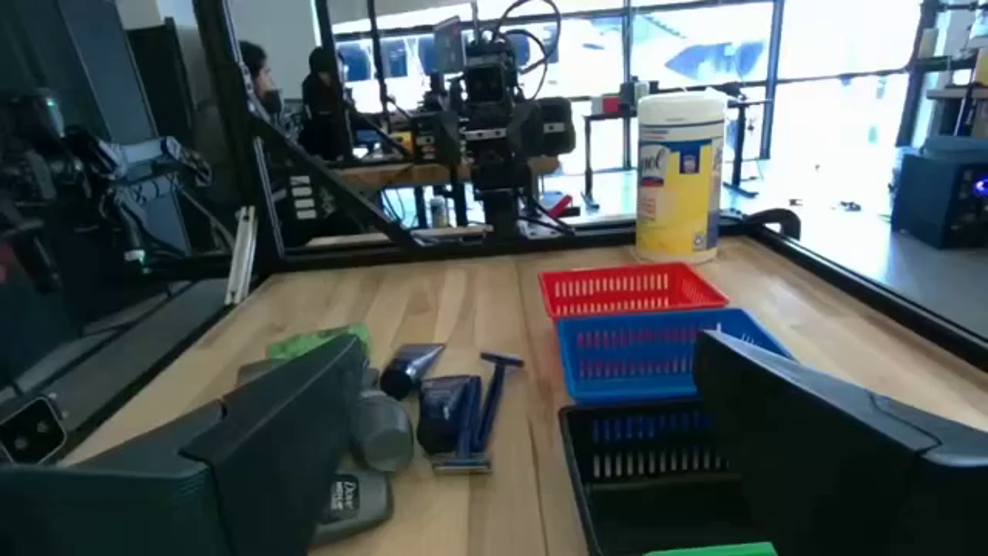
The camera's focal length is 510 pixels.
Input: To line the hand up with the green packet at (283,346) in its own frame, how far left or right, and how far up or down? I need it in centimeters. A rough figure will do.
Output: Aligning the claw with the green packet at (283,346) in the gripper's frame takes 21 centimeters left and 18 centimeters down.
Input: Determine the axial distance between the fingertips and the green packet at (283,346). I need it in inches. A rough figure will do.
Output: Looks like 13 inches.
